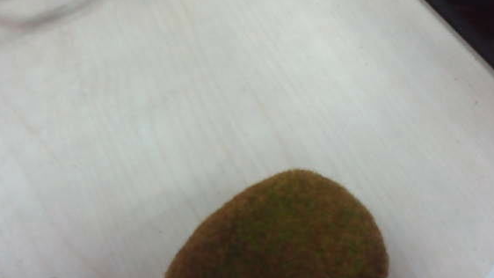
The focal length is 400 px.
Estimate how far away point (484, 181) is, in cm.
16.4
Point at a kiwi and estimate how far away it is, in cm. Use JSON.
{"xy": [280, 267], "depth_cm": 10.1}
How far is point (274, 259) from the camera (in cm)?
10.2
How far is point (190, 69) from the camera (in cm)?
17.9
